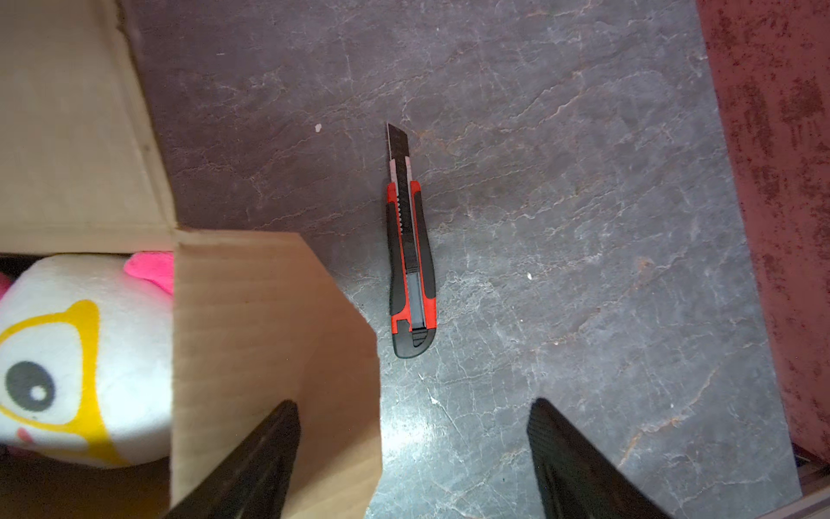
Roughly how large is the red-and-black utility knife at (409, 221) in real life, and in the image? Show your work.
True size ≈ 18.2 cm
Endpoints: (406, 134), (414, 357)
Size in the image = √((414 - 406)² + (357 - 134)²) = 223 px
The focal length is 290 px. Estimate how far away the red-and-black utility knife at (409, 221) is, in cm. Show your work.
Distance from the camera = focal length × true size / size in the image = 290 × 18.2 / 223 = 23.7 cm
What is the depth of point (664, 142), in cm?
32.1
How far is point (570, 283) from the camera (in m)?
0.29
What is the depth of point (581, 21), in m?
0.32
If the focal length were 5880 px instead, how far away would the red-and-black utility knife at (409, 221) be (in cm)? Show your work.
Distance from the camera = focal length × true size / size in the image = 5880 × 18.2 / 223 = 479.9 cm
